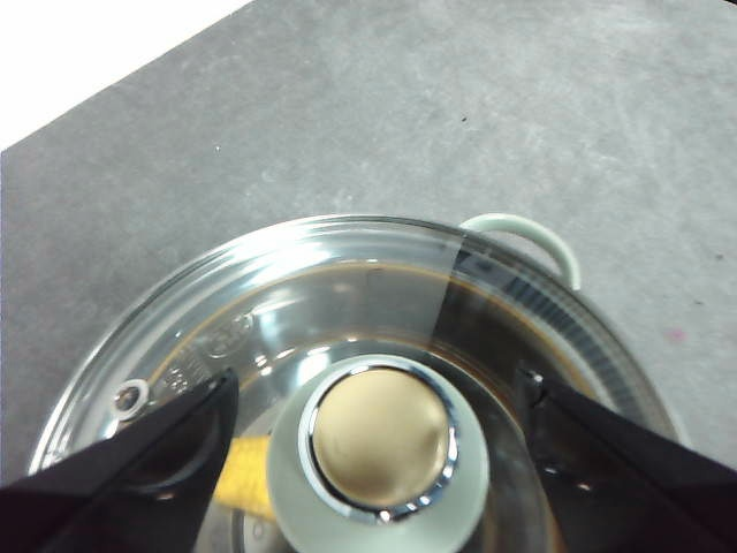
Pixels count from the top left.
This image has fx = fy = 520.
Point to the lid, then give the depth in meters. Don't guess: give 'missing' if it isn't shown.
Answer: (x=346, y=278), 0.261m
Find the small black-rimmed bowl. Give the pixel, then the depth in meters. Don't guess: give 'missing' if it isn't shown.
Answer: missing
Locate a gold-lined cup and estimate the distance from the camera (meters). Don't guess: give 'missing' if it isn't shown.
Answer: missing
